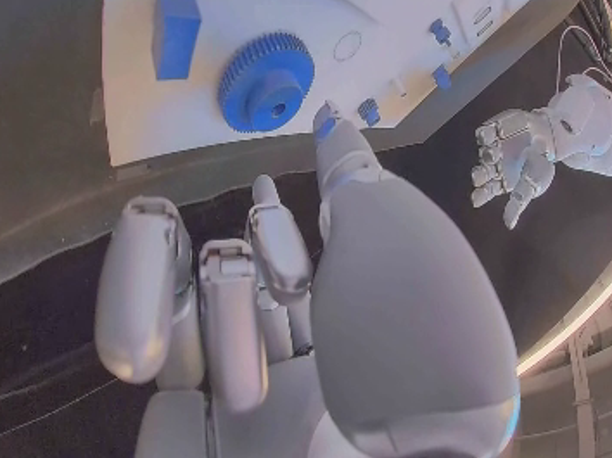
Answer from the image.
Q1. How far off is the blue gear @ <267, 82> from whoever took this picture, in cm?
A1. 11.6

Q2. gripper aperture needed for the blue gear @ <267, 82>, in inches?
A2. 2.3

